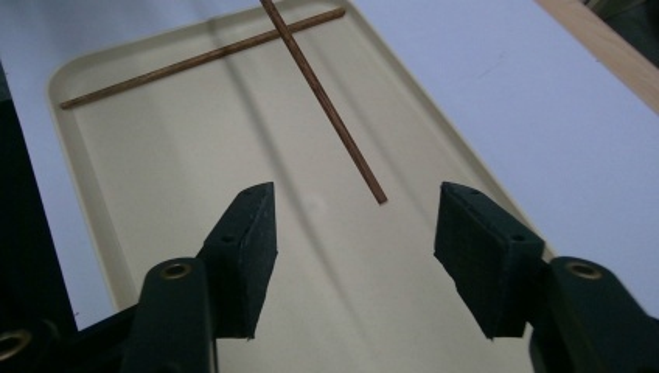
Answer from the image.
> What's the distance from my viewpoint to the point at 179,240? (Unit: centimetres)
22.3 centimetres.
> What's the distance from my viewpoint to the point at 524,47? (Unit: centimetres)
34.6 centimetres.
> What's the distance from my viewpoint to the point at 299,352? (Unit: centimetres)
20.4 centimetres.
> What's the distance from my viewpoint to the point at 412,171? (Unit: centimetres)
26.6 centimetres.
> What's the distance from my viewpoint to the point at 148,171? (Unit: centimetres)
24.0 centimetres.
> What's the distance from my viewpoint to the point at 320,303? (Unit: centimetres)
21.8 centimetres.
